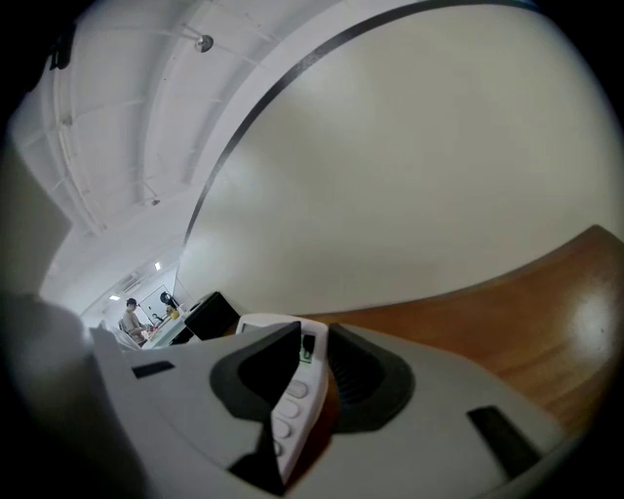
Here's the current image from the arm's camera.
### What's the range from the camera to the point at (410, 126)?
Around 76 millimeters.

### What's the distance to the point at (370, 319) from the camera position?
The point at (370, 319) sits about 166 millimeters away.

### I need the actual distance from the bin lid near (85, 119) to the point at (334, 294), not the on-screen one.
This photo doesn't show any bin lid.

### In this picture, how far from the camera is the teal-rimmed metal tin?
I can't answer that: there isn't a teal-rimmed metal tin in the photo.

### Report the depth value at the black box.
About 331 millimeters.

